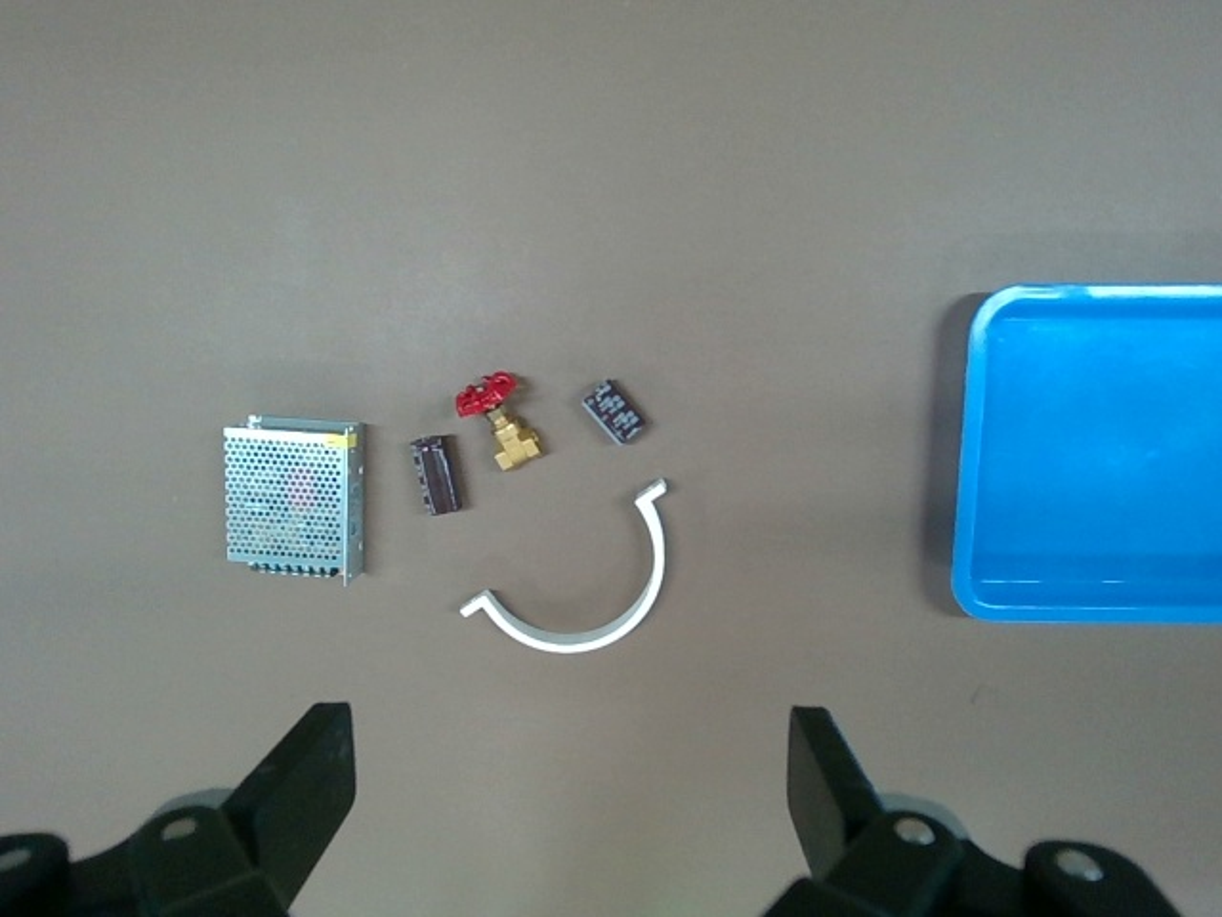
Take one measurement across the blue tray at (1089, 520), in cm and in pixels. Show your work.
True span ≈ 26.0 cm
Opposite edges: (1087, 287), (1087, 621)
Apparent span = 621 − 287 = 334 px
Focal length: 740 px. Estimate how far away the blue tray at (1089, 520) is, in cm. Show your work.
Depth = focal length × true span ÷ apparent span = 740 × 26.0 ÷ 334 = 57.6 cm
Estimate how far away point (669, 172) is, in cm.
57.4
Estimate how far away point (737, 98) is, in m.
0.563
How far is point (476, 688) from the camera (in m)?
0.649
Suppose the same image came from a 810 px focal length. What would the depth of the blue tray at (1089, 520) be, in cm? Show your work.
Depth = focal length × true span ÷ apparent span = 810 × 26.0 ÷ 334 = 63.1 cm
